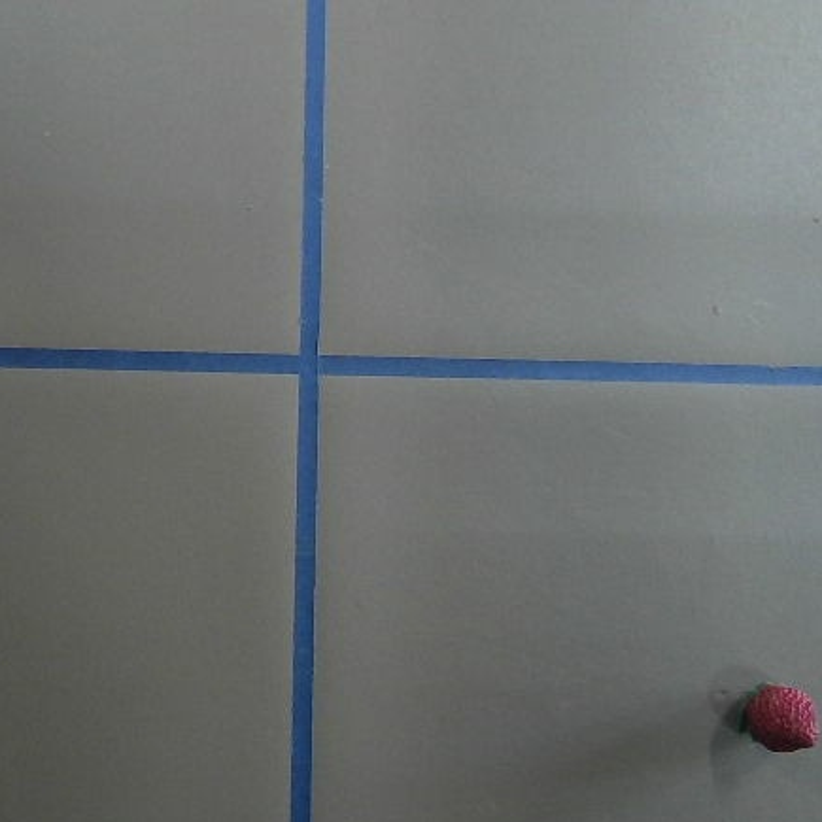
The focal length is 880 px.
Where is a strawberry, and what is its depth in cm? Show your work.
Position in the image: (783, 717)
Opposite edges: (782, 686), (782, 751)
Span in pixels = 751 - 686 = 65 px
Actual span ≈ 2.9 cm
Depth = focal length * actual span / span in pixels = 880 * 2.9 / 65 = 39.3 cm
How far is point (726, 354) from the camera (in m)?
0.445
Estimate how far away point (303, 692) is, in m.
0.425
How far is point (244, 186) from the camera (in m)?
0.441
